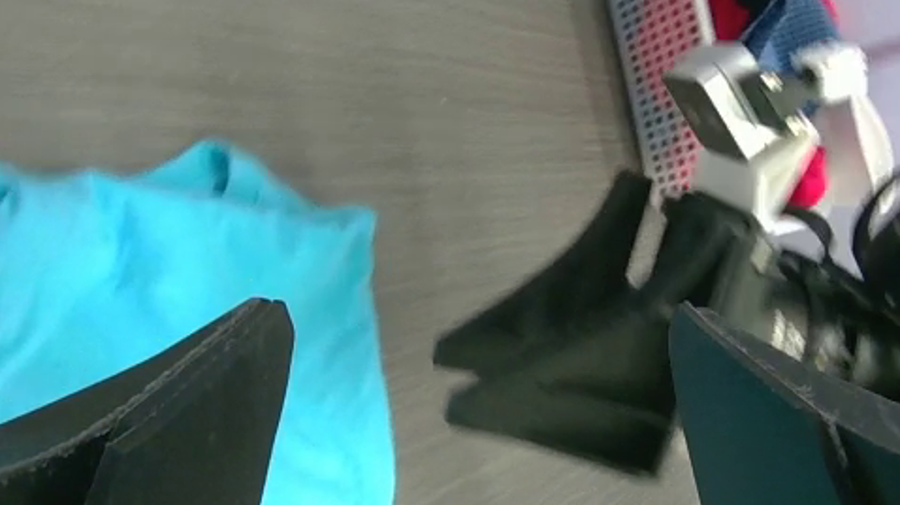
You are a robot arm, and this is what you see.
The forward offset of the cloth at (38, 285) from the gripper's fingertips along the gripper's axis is 0.063 m.
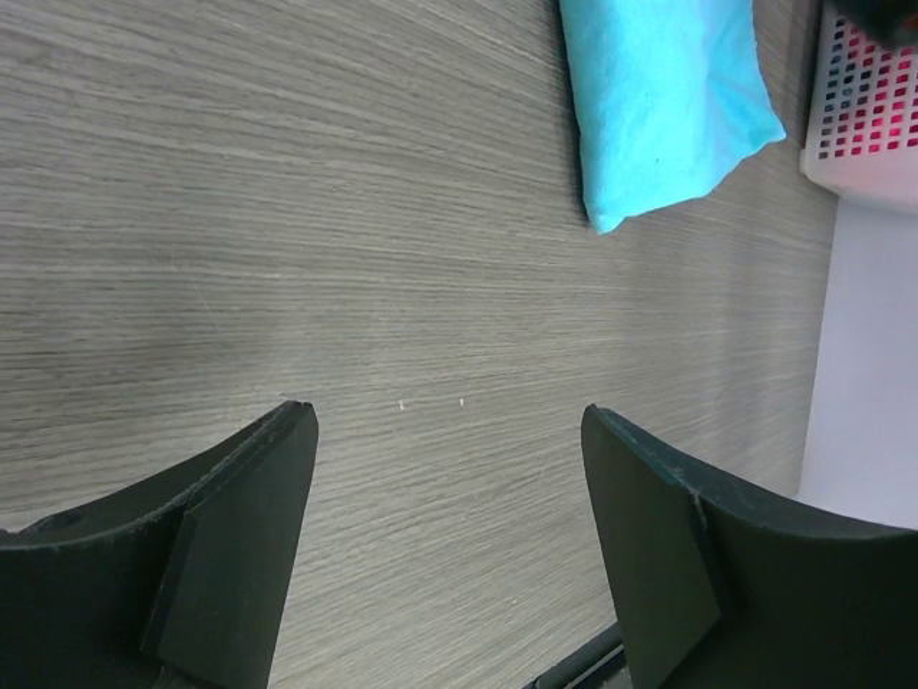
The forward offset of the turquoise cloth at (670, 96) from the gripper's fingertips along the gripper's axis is 0.192 m.
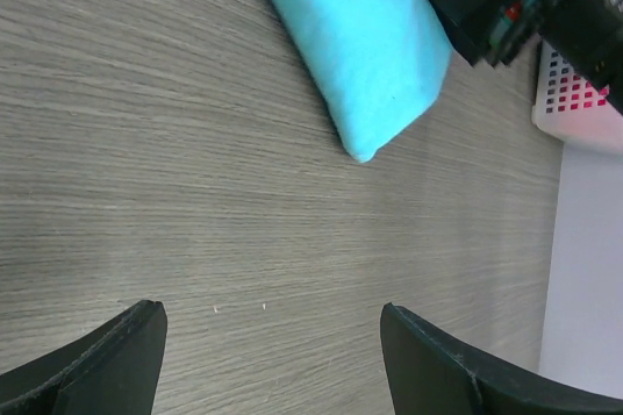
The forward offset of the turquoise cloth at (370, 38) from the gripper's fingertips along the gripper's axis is 0.171 m.
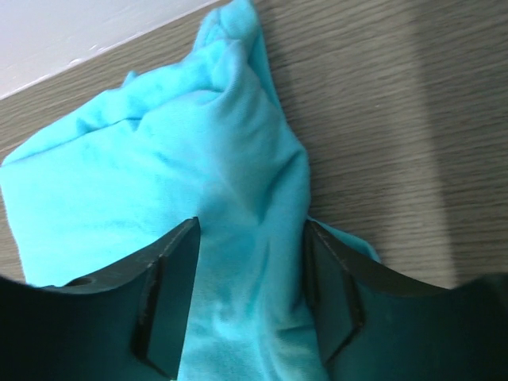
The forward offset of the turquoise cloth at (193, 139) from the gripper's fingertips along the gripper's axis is 0.020 m.
